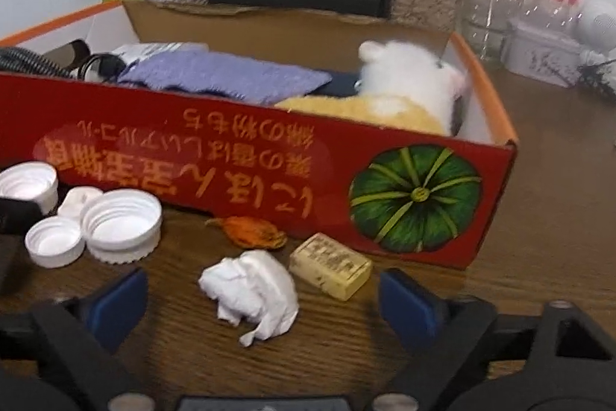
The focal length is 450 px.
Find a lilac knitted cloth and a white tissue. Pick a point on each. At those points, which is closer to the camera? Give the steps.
Lilac knitted cloth: pixel (182, 65), depth ≈ 25.6 cm
White tissue: pixel (252, 286), depth ≈ 16.2 cm
Comparison: 16.2 < 25.6
Answer: white tissue
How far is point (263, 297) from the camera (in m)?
0.162
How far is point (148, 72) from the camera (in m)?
0.242
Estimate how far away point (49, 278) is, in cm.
18.8
